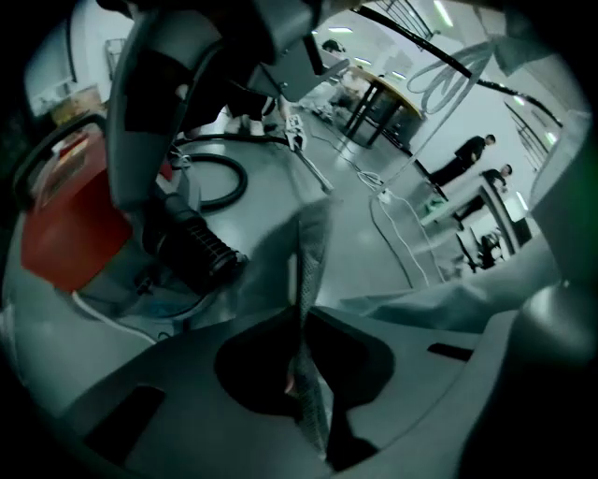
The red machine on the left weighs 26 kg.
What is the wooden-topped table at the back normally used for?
Working at or putting things on

The surface at (397,226) or the surface at (361,259): which one is farther away from the camera? Answer in a sentence.
It would be the surface at (397,226).

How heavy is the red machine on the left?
The red machine weighs 26 kg.

Estimate the distance between the camera and the black hose at (242,178). A rough figure will do. Tell me briefly.
Somewhere near 63 cm.

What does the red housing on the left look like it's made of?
It looks like it's made of hard plastic.

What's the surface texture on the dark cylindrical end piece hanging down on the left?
It has ridges running around it, like a corrugated sleeve.

